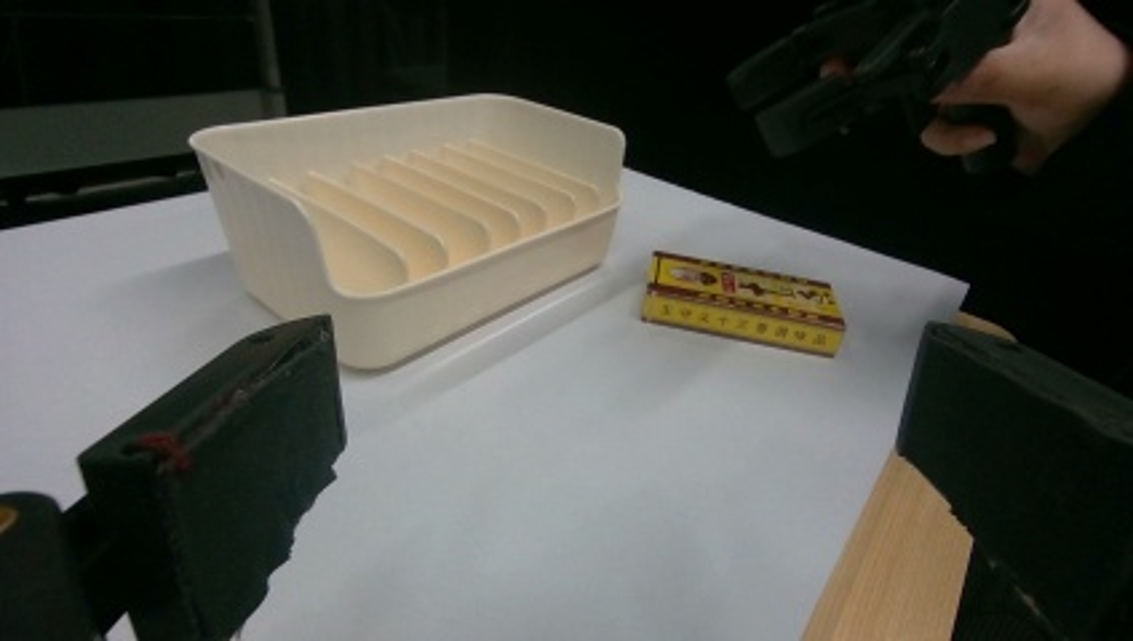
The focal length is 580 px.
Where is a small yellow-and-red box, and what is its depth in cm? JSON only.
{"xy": [741, 303], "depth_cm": 35.3}
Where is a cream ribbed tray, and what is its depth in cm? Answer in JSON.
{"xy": [412, 201], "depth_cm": 34.0}
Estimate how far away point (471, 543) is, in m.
0.218
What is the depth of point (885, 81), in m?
0.246
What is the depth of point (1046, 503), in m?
0.066
